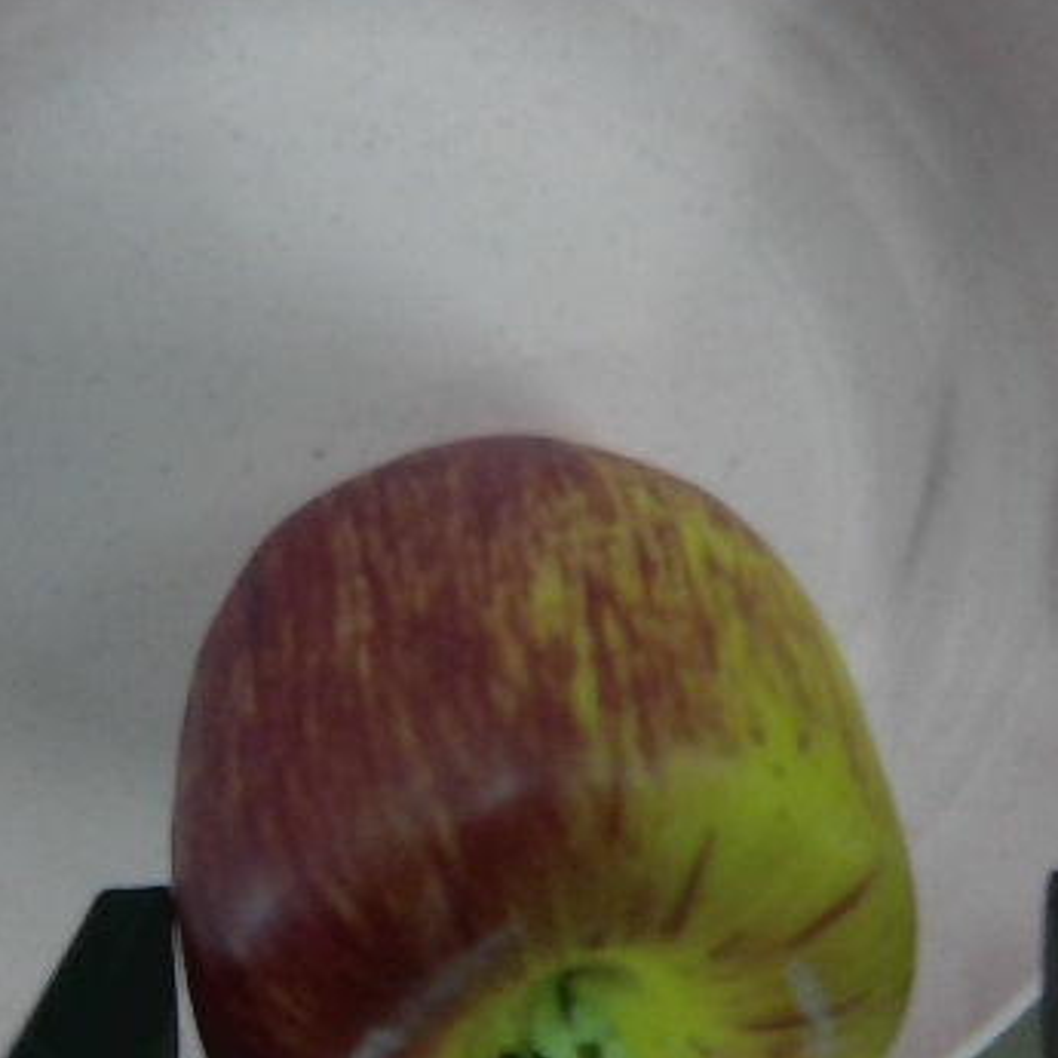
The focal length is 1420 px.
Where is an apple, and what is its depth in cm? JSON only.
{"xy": [544, 857], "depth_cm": 11.1}
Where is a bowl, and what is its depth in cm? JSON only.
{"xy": [154, 99], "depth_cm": 14.7}
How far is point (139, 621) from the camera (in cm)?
17.2
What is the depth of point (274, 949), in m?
0.117
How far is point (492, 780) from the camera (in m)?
0.112
